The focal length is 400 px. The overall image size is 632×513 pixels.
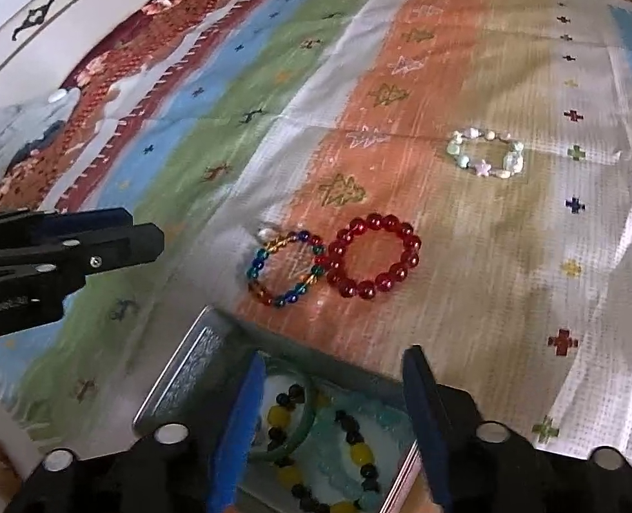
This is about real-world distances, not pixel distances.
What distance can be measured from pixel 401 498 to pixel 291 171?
284 millimetres

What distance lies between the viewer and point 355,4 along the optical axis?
20.74 inches

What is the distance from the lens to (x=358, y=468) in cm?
20.6

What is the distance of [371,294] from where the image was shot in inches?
10.53

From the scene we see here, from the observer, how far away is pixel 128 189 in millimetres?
425

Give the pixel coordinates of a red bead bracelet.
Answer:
[373,257]

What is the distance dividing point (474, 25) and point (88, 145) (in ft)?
1.908

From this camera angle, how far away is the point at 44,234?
0.556 ft

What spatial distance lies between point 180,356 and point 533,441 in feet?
0.675

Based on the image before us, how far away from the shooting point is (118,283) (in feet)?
1.113

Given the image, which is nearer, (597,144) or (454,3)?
(597,144)

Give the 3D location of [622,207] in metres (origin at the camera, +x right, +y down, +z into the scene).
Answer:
(0.237, -0.040, 0.239)

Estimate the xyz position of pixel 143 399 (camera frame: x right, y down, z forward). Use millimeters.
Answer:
(-133, 107, 268)

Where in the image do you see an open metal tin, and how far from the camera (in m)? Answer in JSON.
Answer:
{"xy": [186, 377], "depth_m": 0.219}

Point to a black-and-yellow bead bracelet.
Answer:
(333, 452)

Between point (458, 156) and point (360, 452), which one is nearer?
point (360, 452)

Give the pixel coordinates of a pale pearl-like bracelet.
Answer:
[487,156]

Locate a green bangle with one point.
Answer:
[295,426]

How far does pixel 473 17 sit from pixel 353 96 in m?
0.229

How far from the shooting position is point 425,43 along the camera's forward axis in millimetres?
423

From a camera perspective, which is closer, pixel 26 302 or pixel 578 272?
pixel 26 302

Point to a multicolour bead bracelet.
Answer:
[287, 267]

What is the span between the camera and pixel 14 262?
0.115 meters
